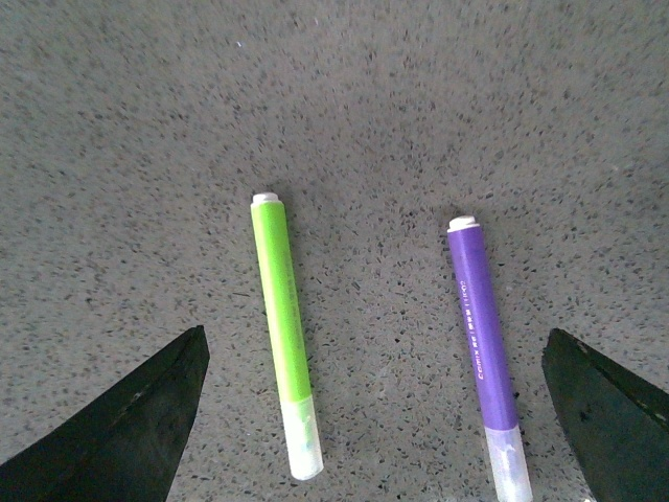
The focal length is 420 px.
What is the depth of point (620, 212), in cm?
19.3
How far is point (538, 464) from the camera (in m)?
0.188
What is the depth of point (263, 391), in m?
0.198
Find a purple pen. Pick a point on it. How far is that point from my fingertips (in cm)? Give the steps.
Where the fingertips would meet: pixel (370, 345), depth ≈ 10.2 cm
Purple pen: pixel (465, 235), depth ≈ 18.7 cm
Forward = object depth - fingertip depth = 18.7 - 10.2 = 8.5 cm
Right of the fingertips ≈ 5.0 cm
Down from the fingertips ≈ -3.1 cm
Straight-line distance = √(forward² + right² + down²) = √(8.5² + 5.0² + (-3.1)²) = 10.3 cm
